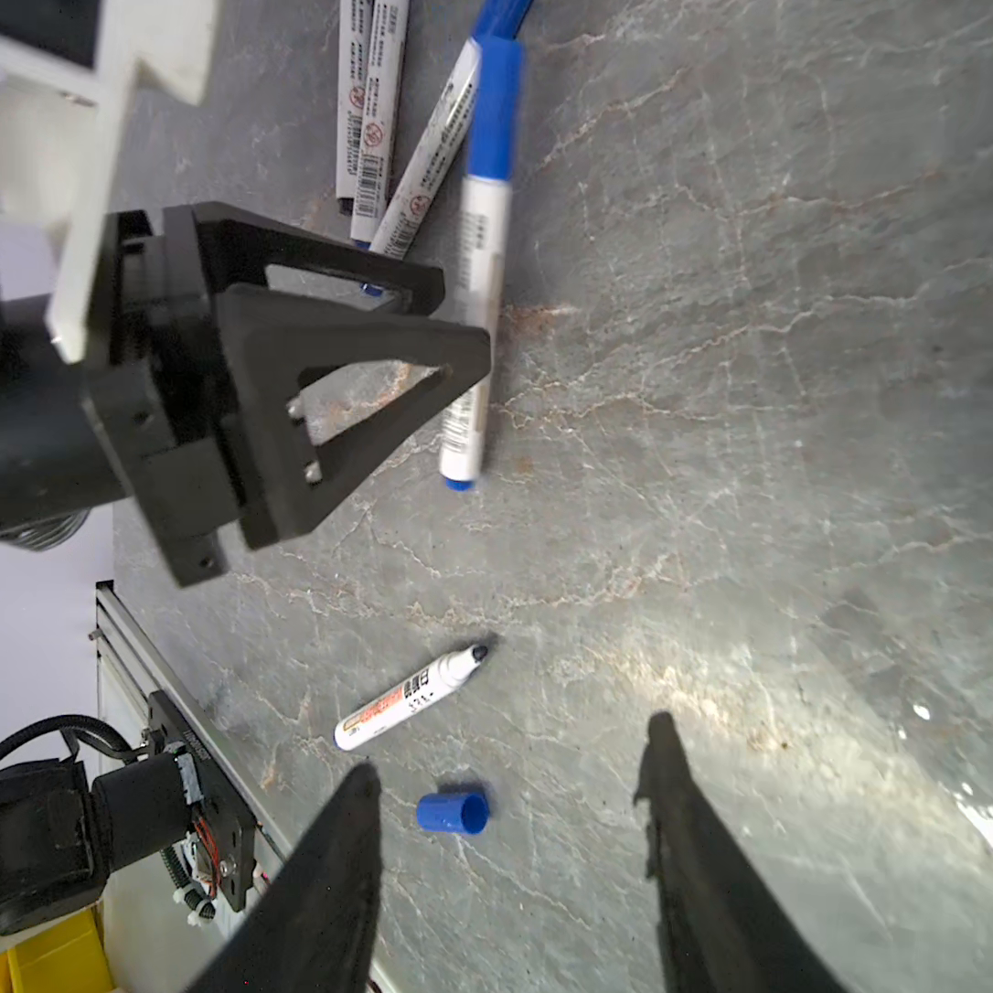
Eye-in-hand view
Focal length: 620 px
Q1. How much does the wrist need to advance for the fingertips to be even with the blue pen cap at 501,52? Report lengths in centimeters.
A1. Roughly 16.8 cm.

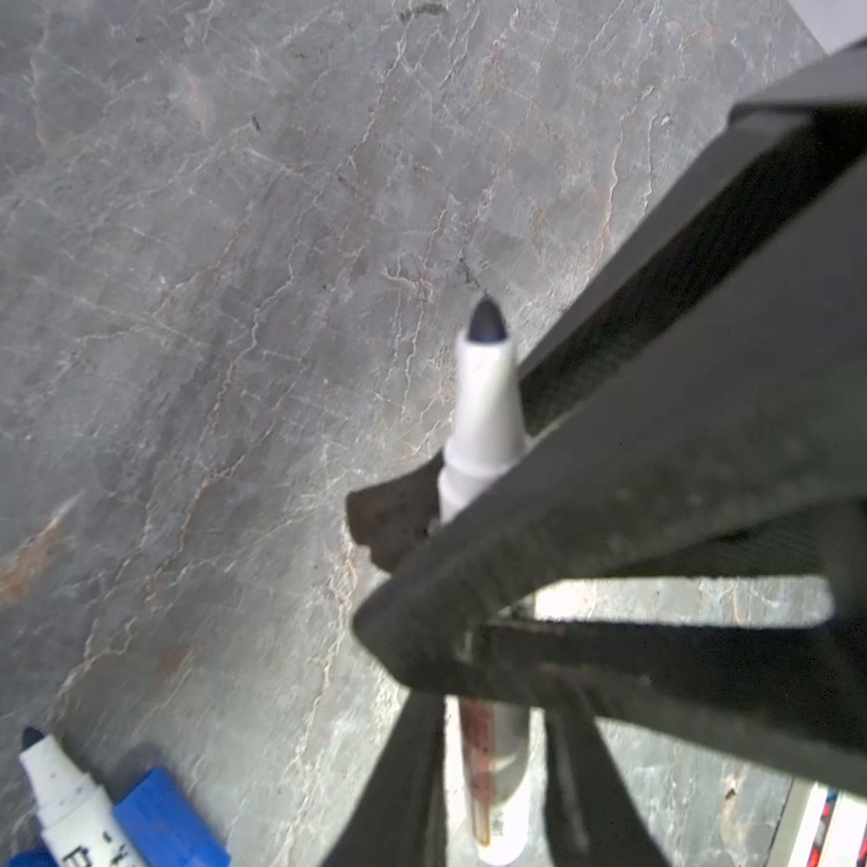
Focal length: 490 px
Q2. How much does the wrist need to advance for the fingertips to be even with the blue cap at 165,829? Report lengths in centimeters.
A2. Roughly 1.4 cm.

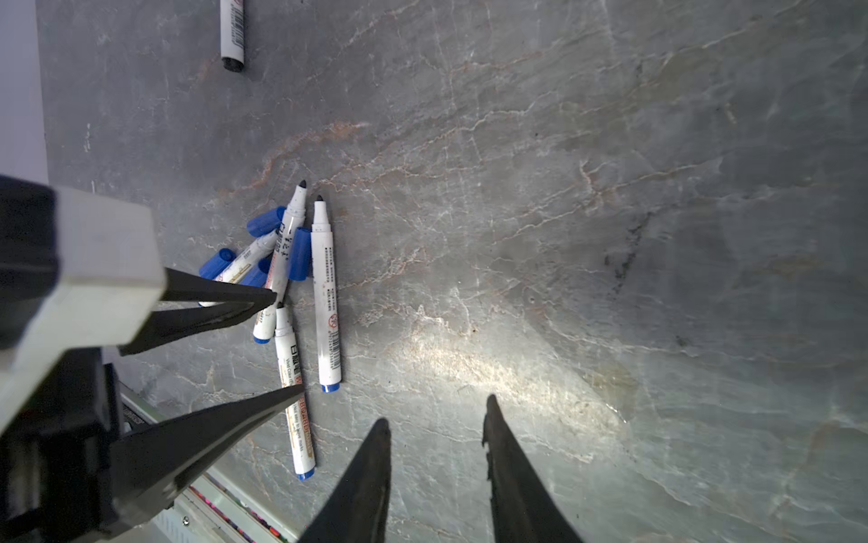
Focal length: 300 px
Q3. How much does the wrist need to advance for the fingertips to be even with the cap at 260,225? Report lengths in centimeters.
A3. Roughly 15.1 cm.

